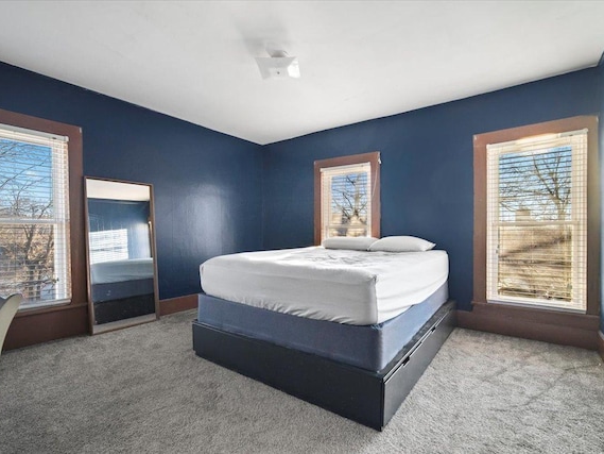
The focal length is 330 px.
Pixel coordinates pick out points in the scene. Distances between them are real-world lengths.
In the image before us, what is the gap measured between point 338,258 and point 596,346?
2.31 metres

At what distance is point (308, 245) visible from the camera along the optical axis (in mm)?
4852

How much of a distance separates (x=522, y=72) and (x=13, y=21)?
4104 mm

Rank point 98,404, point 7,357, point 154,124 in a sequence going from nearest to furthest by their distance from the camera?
point 98,404 < point 7,357 < point 154,124

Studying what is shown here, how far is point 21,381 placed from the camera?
7.79ft

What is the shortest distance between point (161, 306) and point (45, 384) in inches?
64.3

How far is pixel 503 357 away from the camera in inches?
108

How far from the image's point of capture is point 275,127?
14.8 ft

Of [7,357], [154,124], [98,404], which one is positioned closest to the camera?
[98,404]

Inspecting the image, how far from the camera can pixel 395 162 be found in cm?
405

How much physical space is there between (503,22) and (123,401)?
3.66 meters

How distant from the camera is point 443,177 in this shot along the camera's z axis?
146 inches

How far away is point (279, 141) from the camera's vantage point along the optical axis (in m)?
5.20

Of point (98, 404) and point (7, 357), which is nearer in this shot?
point (98, 404)

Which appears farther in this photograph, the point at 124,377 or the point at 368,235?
the point at 368,235

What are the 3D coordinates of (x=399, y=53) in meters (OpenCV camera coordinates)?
(0.80, -1.42, 2.74)

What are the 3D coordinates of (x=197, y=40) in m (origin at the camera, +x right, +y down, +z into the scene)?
(-0.80, -1.42, 2.54)

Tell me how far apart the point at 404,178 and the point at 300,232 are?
66.9 inches

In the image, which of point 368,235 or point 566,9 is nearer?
point 566,9

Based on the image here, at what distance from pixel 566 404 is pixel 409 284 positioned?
117 cm

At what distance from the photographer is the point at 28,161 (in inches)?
118

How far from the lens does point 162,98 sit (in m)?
3.55

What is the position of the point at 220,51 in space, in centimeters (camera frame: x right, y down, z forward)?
(-66, -141, 268)
